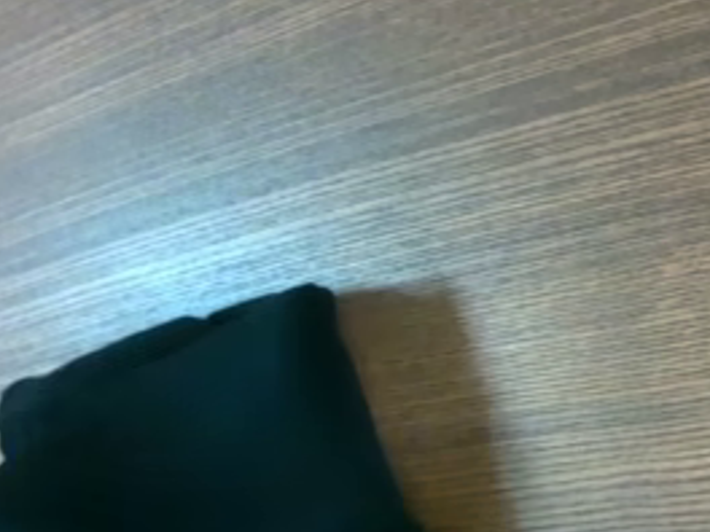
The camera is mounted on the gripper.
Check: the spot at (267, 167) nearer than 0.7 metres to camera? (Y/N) Y
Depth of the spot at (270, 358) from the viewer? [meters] Roughly 0.271 metres from the viewpoint.
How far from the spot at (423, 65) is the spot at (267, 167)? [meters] Somewhere around 0.070 metres.
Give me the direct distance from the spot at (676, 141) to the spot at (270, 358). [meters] The distance is about 0.139 metres.
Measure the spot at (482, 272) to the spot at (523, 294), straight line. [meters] Around 0.016 metres.
